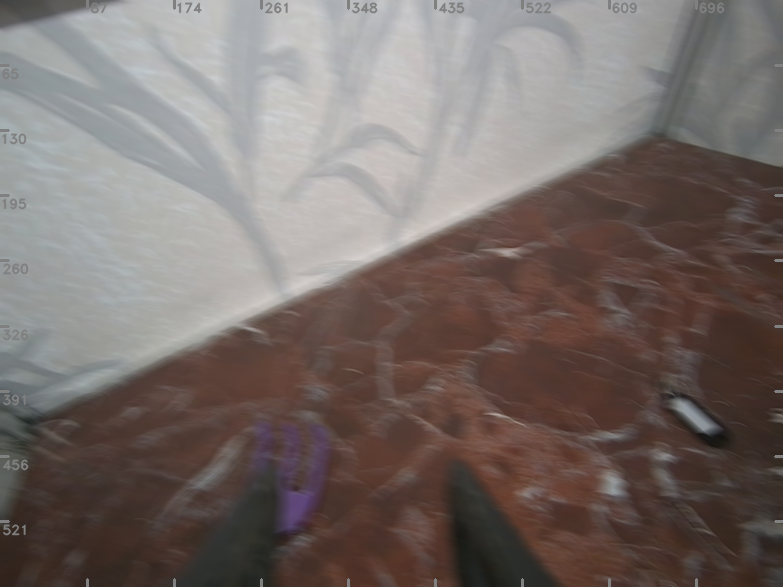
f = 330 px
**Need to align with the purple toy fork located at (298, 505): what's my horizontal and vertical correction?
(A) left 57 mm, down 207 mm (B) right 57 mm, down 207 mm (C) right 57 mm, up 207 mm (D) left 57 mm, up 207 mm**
A

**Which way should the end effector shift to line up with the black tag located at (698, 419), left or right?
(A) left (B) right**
B

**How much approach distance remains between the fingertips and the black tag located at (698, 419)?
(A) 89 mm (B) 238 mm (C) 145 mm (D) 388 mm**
C

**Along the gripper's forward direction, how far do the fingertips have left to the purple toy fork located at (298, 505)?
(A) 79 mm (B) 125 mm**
B

